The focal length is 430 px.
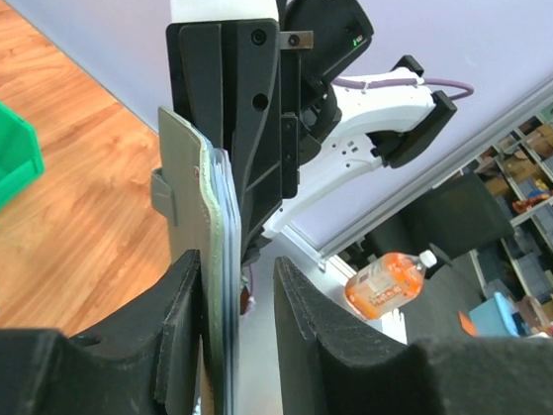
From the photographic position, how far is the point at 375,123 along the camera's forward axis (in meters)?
0.472

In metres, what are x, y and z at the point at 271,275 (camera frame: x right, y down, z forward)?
(-0.012, 0.132, 0.830)

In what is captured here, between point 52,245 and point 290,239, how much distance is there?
0.537 meters

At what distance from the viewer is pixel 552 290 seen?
436.1 cm

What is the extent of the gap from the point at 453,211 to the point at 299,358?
2870 millimetres

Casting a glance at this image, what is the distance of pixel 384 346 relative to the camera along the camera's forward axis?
0.068m

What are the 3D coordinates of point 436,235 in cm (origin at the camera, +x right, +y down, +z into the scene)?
(96.4, 16.8, 266.9)

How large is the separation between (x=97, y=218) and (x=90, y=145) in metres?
0.151

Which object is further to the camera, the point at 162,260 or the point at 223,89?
the point at 162,260

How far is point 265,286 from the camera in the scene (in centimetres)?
79.6

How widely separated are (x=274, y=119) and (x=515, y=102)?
2.318ft

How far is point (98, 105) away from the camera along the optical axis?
0.761 meters

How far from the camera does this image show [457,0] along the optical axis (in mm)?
714

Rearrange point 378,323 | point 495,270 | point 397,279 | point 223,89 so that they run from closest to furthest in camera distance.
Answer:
point 223,89, point 397,279, point 378,323, point 495,270

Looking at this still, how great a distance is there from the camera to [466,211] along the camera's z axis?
268.8 cm

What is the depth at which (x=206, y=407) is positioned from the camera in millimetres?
121

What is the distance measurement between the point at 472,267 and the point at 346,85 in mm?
5362

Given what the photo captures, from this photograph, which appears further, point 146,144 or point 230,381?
point 146,144

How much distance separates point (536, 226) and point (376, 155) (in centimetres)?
512.7

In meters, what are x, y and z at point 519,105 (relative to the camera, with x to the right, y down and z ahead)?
(0.425, -0.179, 0.777)

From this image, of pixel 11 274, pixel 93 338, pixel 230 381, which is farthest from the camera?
pixel 11 274

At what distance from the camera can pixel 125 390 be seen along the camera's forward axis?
0.166ft

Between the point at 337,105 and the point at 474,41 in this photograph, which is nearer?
the point at 337,105
